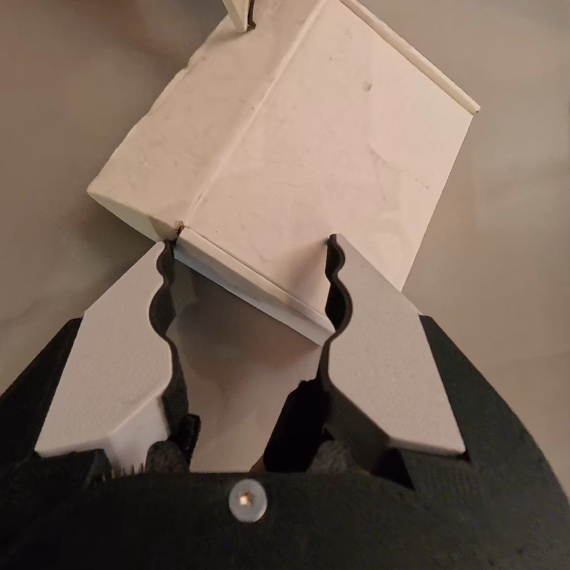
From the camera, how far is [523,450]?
0.066 m

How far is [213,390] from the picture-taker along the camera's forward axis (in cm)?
17.8

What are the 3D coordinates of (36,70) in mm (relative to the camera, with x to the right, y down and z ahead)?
(-128, -111, 152)

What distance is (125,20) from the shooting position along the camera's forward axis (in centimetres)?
17.2

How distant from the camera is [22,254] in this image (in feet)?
0.476

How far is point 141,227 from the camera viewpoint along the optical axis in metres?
0.140

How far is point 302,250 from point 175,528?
0.374 feet

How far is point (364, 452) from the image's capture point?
0.070m

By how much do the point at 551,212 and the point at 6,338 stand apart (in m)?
0.396

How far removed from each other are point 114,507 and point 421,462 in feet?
0.169

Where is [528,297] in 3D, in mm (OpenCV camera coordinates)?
(188, 8, 280)

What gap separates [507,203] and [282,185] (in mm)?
224

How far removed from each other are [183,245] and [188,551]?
0.351ft

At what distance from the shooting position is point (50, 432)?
0.059m

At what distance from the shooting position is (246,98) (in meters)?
0.145

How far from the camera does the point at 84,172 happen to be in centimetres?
15.9

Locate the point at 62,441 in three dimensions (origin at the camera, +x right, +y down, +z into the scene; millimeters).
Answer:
(-42, 29, 58)

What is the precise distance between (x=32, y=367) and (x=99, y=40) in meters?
0.186
